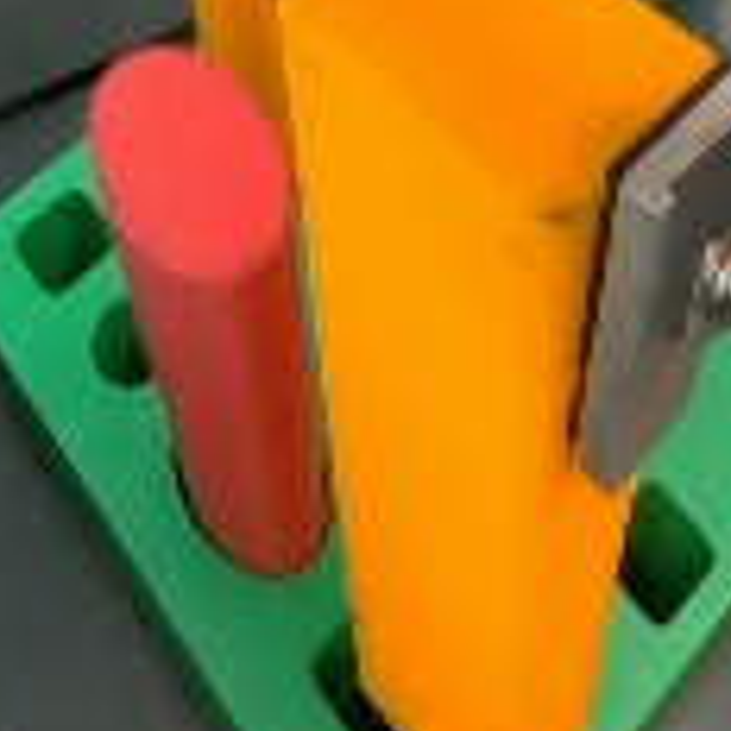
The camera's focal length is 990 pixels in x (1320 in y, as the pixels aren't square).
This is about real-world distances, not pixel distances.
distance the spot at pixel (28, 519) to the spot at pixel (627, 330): 273 millimeters
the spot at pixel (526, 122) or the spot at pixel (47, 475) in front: the spot at pixel (526, 122)
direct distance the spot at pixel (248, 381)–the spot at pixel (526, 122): 109 millimeters
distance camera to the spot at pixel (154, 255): 195 millimeters
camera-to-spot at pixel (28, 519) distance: 340 millimeters
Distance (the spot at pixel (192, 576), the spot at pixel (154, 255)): 101 millimeters
